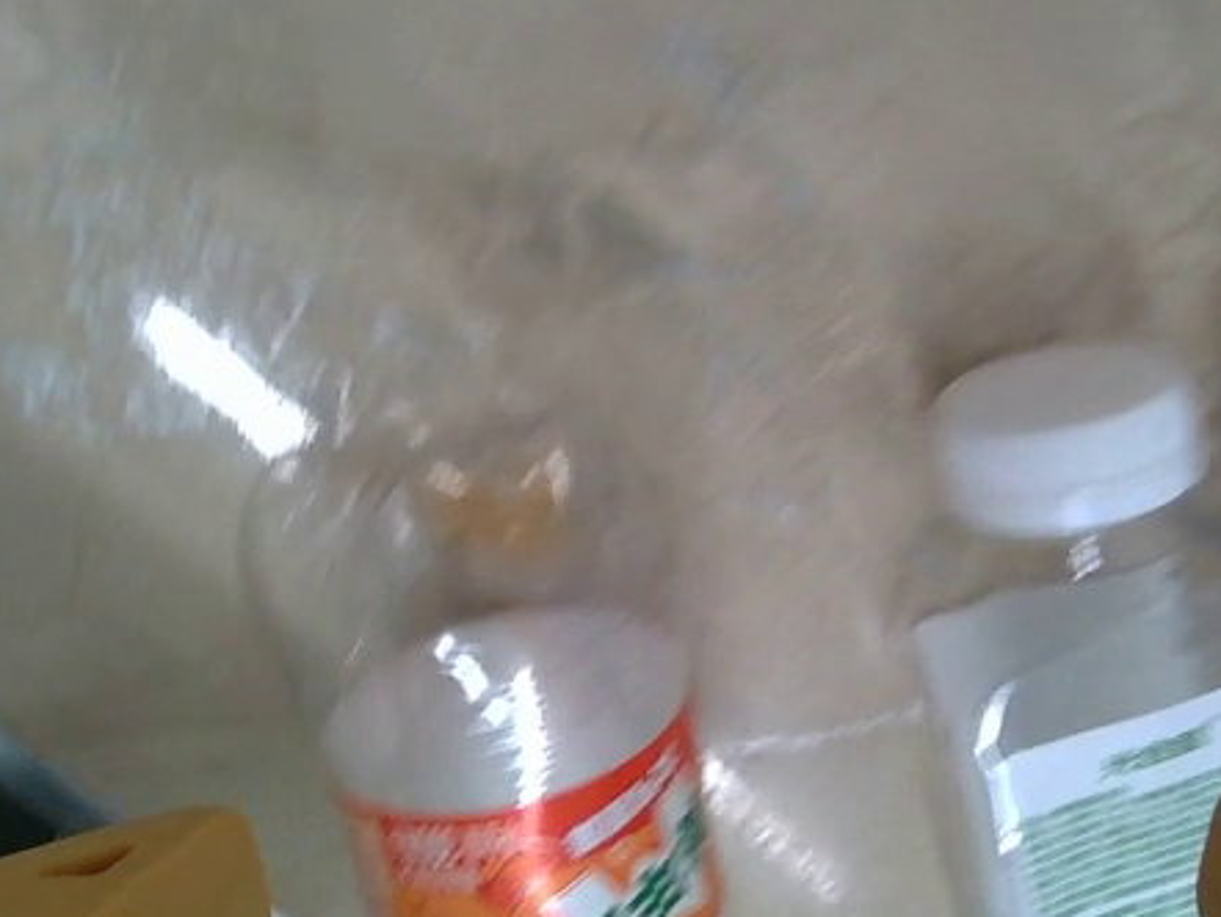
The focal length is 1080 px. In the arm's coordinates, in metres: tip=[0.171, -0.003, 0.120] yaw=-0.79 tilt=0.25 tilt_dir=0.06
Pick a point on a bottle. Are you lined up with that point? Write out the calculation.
Bottle: pixel (462, 586)
Spot straight below the gripper: (620, 489)
Error right in the image ≈ -0.029 m
Error up in the image ≈ -0.018 m
Image right, in the arm's axes = (cos(yaw), sin(yaw)) = (cos(-0.79), sin(-0.79)) = (0.704, -0.710)
Image up, in the arm's axes = (-sin(yaw), cos(yaw)) = (0.710, 0.704)
Move = error right × image right + error up × image up = -0.029 × (0.704, -0.710) + (-0.018) × (0.710, 0.704) = (-0.033, 0.008) m
Target = tip + move = (0.171, -0.003) + (-0.033, 0.008) = (0.138, 0.005) m
Distance to move = √((-0.033)² + 0.008²) = 0.034 m
Lined up (within 0.02 m)? 0.034 ≥ 0.02, so no
